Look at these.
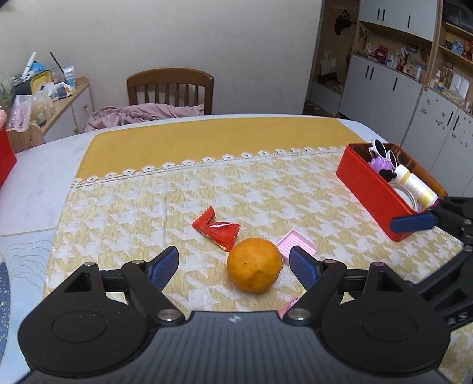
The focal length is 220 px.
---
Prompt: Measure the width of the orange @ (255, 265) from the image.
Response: 52 millimetres

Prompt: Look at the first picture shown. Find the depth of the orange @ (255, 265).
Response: 189 millimetres

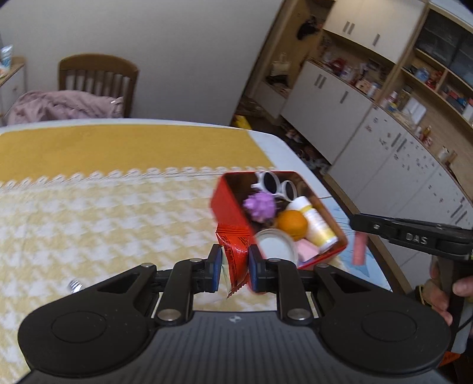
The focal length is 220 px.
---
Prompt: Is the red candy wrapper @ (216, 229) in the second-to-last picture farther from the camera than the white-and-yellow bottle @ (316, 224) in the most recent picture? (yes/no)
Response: no

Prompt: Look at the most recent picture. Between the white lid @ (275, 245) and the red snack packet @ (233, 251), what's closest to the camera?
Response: the red snack packet

